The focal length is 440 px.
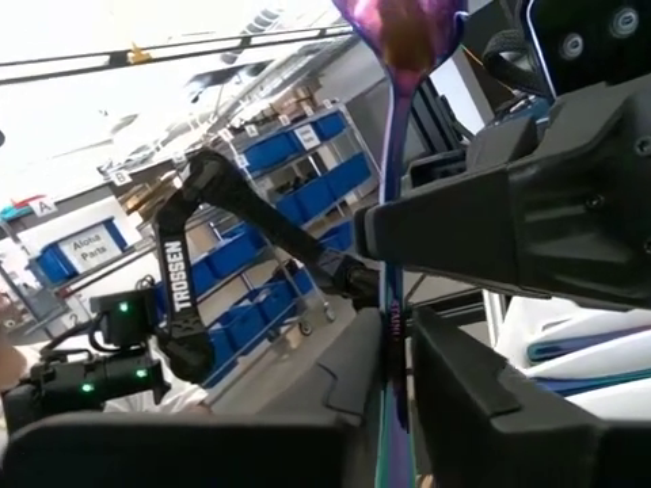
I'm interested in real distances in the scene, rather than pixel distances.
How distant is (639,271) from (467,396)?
7.1 cm

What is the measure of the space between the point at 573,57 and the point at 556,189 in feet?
0.21

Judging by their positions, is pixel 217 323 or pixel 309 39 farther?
pixel 309 39

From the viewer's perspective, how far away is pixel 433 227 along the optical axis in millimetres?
110

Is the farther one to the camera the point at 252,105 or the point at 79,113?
the point at 252,105

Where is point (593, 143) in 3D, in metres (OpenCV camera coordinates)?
(0.067, -0.025, 0.105)

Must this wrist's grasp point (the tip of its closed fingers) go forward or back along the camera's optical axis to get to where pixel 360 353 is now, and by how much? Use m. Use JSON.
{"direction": "back", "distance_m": 0.031}

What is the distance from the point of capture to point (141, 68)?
13.380 ft

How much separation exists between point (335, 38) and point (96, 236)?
11.079ft

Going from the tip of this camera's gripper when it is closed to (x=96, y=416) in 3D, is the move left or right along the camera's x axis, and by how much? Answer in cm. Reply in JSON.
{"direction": "left", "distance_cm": 3.6}

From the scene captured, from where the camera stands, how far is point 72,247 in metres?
2.83

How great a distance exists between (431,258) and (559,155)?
0.138 feet

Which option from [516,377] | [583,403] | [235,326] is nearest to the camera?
[516,377]

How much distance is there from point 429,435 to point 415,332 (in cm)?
2.1

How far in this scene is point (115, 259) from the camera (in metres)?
2.96

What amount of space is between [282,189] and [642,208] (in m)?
3.84

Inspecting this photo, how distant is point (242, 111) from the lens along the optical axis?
15.170ft

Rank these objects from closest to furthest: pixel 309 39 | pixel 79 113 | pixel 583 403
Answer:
pixel 583 403 < pixel 79 113 < pixel 309 39

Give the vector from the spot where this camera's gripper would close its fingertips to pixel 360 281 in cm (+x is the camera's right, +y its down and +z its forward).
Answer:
(3.7, 3.9, 57.0)

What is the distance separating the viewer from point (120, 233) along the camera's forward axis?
9.898ft

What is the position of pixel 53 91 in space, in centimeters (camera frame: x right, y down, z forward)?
(-217.2, -122.4, 364.5)

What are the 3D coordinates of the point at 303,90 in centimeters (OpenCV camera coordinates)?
(-24.0, -171.7, 492.3)

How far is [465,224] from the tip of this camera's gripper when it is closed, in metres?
0.03

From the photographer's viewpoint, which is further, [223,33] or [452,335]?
[223,33]

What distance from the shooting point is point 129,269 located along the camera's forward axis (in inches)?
118.16

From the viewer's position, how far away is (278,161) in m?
3.89

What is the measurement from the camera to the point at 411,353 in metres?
0.10
